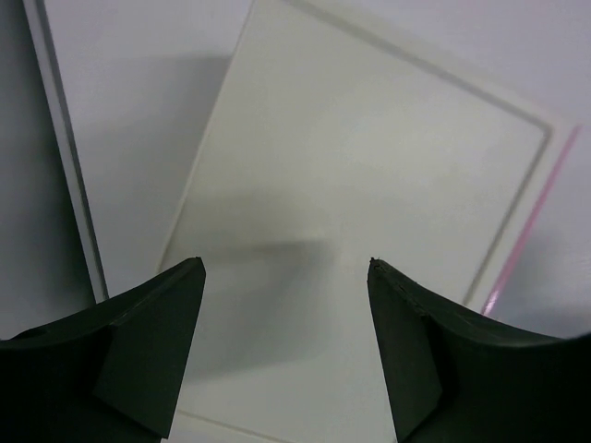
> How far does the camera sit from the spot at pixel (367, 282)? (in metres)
Maybe 0.15 m.
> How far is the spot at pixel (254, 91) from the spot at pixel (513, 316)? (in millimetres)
About 364 mm apart.
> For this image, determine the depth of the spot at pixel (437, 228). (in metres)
0.19 m, roughly.
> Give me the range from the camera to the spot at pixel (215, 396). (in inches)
It's about 8 in away.
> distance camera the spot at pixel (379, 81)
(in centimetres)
About 17 cm.
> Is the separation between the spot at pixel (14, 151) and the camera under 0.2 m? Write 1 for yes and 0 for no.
0
